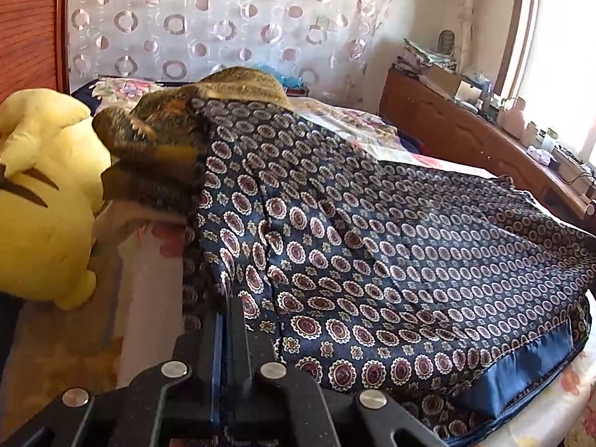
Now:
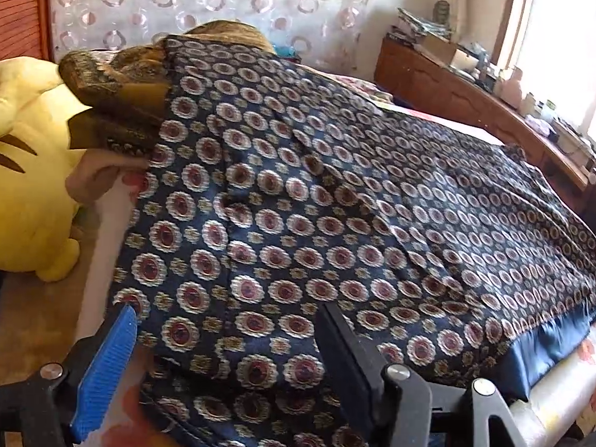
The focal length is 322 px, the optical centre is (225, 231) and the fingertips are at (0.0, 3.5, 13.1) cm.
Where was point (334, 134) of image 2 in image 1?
[342, 183]
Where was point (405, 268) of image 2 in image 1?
[401, 303]
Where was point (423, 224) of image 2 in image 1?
[419, 261]
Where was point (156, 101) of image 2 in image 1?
[187, 162]
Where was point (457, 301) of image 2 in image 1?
[447, 330]
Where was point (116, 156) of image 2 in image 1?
[147, 210]
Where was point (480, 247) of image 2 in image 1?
[470, 280]
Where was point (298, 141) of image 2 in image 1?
[314, 187]
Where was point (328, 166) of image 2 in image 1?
[340, 210]
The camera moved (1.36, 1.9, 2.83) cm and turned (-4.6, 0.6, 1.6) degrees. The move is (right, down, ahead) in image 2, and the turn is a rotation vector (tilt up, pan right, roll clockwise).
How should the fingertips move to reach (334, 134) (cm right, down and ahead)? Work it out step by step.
Match in image 1: (342, 183)
Lens distortion: too large to triangulate
Estimated depth ≈ 22.3 cm
Right of the camera ≈ 8.2 cm
Down from the camera ≈ -7.2 cm
Offset = (right, down, depth) - fingertips = (8.2, -7.2, 22.3) - (0.0, 3.5, 13.1) = (8.2, -10.7, 9.2) cm
Would closing now pinch that exact spot? no
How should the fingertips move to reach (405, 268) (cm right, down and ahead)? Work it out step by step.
Match in image 1: (401, 303)
Lens distortion: too large to triangulate
Estimated depth ≈ 16.4 cm
Right of the camera ≈ 10.5 cm
Down from the camera ≈ 2.2 cm
Offset = (right, down, depth) - fingertips = (10.5, 2.2, 16.4) - (0.0, 3.5, 13.1) = (10.5, -1.3, 3.3) cm
Would closing now pinch that exact spot? no
